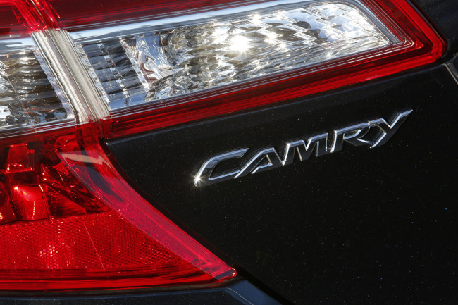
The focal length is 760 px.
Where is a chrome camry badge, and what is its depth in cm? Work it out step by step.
Location: (301, 149)
Opposite edges: (196, 177), (411, 111)
Apparent size = sqrt((411 - 196)^2 + (177 - 111)^2) = 225 px
Actual size ≈ 16.5 cm
Distance from the camera = focal length * actual size / apparent size = 760 * 16.5 / 225 = 55.7 cm
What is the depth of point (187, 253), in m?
0.56
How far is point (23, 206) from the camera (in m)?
0.53
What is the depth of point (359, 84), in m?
0.57
